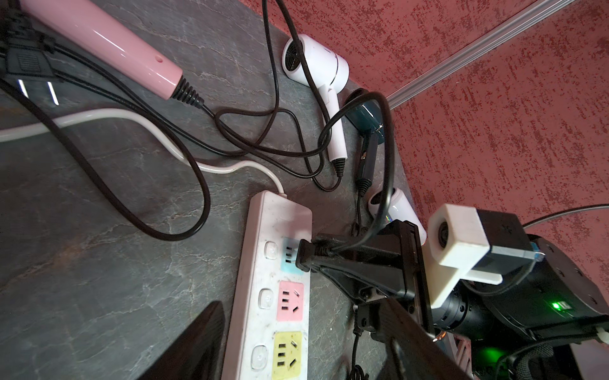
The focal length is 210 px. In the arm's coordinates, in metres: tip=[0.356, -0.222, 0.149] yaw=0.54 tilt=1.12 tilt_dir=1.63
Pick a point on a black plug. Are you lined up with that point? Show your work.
Black plug: pixel (304, 259)
Spot straight below the gripper: (193, 306)
Offset right in the picture ≈ 0.073 m
Offset up in the picture ≈ 0.037 m
Picture right, in the arm's axes = (cos(yaw), sin(yaw)) = (cos(0.54), sin(0.54)) = (0.858, 0.514)
Picture up, in the arm's axes = (-sin(yaw), cos(yaw)) = (-0.514, 0.858)
Move = offset right × picture right + offset up × picture up = 0.073 × (0.858, 0.514) + 0.037 × (-0.514, 0.858) = (0.044, 0.069) m
Target = tip + move = (0.356, -0.222) + (0.044, 0.069) = (0.400, -0.153) m
Distance to move = √(0.044² + 0.069²) = 0.082 m
Lined up (within 0.02 m)? 0.082 ≥ 0.02, so no
